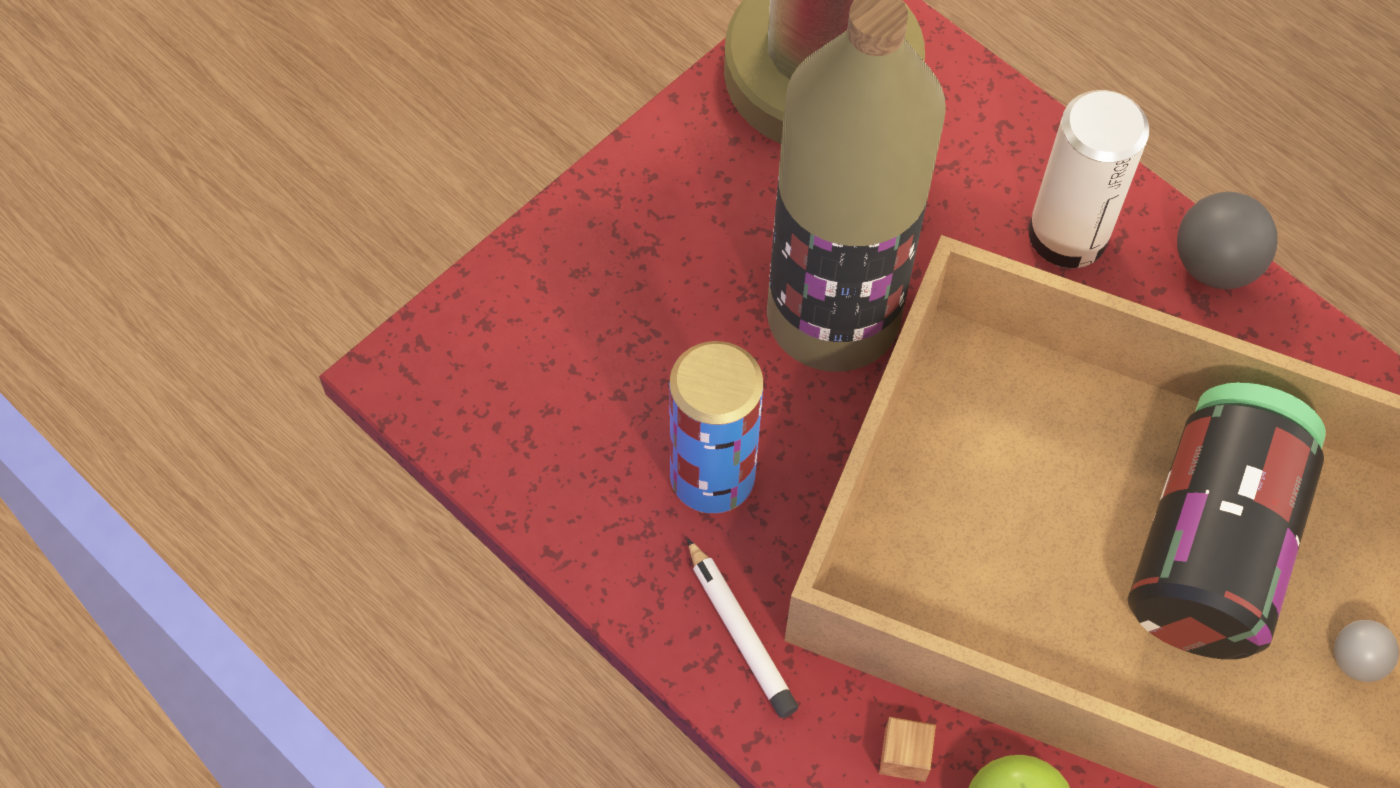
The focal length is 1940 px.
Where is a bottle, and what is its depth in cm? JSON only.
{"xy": [852, 190], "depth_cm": 105.9}
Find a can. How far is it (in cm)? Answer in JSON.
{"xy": [714, 426], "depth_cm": 108.7}
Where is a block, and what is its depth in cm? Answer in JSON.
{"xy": [907, 749], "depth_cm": 110.7}
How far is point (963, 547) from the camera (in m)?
1.190
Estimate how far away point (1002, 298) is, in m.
1.225
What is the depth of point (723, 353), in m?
1.100
